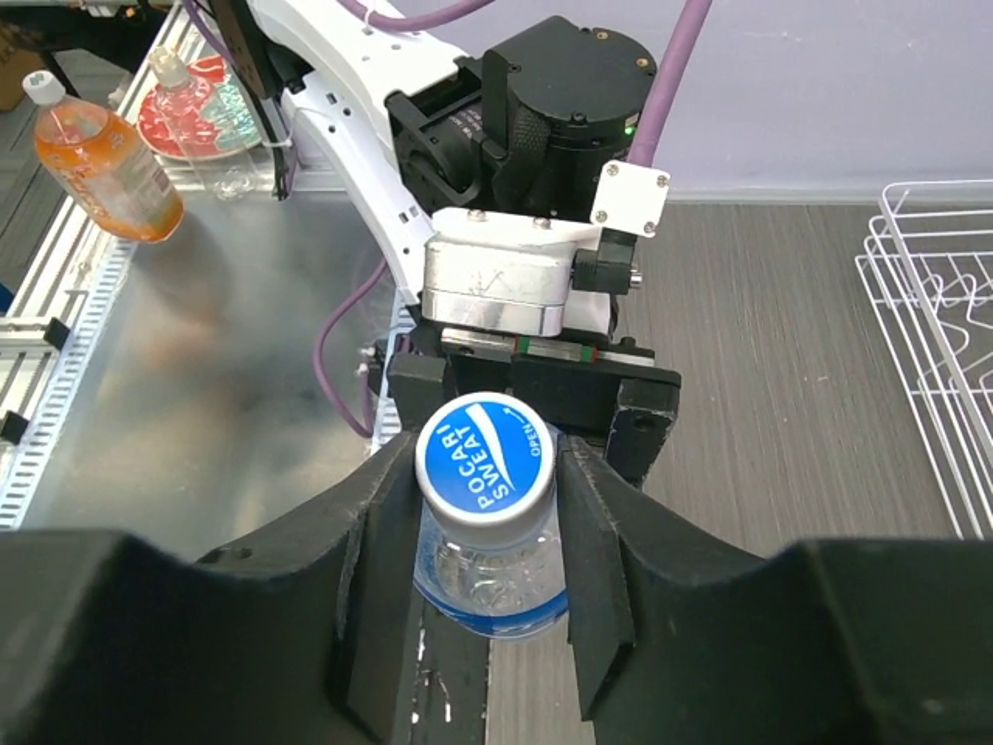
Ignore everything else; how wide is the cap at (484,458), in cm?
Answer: 2.8 centimeters
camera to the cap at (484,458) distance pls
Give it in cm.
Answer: 12.3 centimeters
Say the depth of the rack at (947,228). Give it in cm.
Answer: 70.0 centimeters
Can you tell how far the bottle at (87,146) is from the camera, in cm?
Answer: 62.8 centimeters
